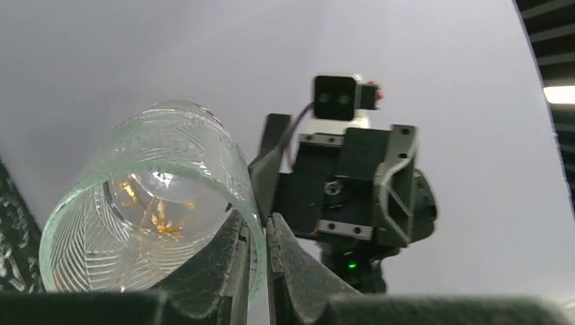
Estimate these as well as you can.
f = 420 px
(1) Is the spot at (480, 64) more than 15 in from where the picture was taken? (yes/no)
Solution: Yes
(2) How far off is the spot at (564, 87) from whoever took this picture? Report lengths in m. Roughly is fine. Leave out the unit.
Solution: 2.52
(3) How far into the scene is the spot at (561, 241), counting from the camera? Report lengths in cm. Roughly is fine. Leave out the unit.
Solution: 82
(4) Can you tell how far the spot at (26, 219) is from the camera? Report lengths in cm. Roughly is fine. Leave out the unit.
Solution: 76
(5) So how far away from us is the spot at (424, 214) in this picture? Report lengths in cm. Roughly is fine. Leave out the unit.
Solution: 40
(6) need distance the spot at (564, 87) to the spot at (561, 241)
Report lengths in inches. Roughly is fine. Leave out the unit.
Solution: 83
